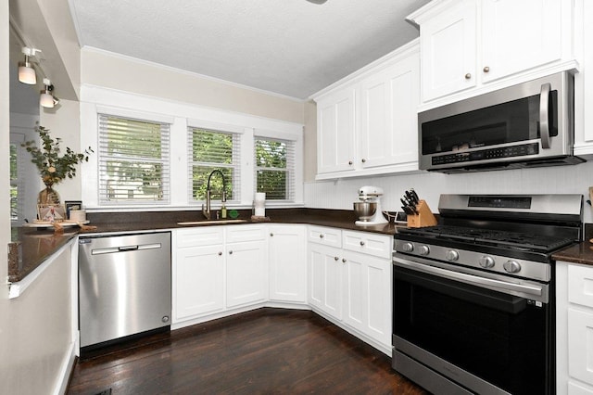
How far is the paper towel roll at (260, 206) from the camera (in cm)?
353.9
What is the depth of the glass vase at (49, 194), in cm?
241.0
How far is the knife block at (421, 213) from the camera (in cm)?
226.6
